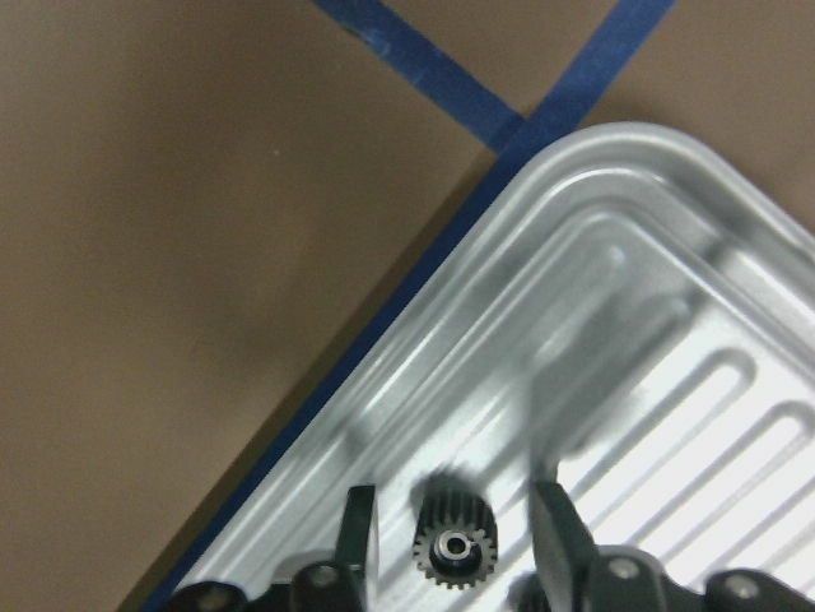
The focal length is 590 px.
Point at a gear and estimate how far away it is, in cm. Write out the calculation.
Position in the image: (456, 532)
Opposite edges: (455, 490), (455, 585)
Apparent size = 585 - 490 = 95 px
True size ~ 2.3 cm
Distance = focal length * true size / apparent size = 590 * 2.3 / 95 = 14.3 cm
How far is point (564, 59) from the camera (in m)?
0.133
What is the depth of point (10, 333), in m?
0.166
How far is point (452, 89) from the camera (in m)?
0.138
